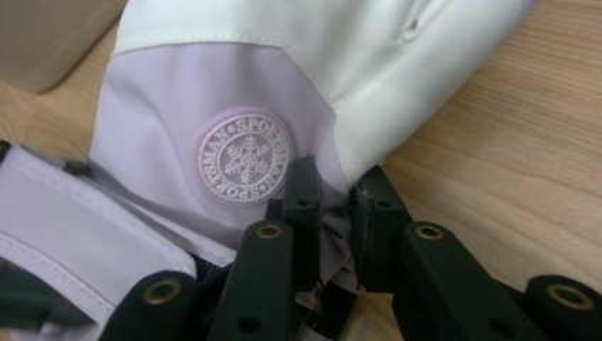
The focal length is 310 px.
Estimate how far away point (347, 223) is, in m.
0.094
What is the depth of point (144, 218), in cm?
8.8
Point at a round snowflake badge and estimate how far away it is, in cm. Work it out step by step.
Position in the image: (244, 155)
Opposite edges: (198, 157), (288, 157)
Size in pixels = 288 − 198 = 90 px
True size ≈ 2.6 cm
Depth = focal length × true size ÷ size in pixels = 310 × 2.6 ÷ 90 = 9.0 cm
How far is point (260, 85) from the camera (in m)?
0.085
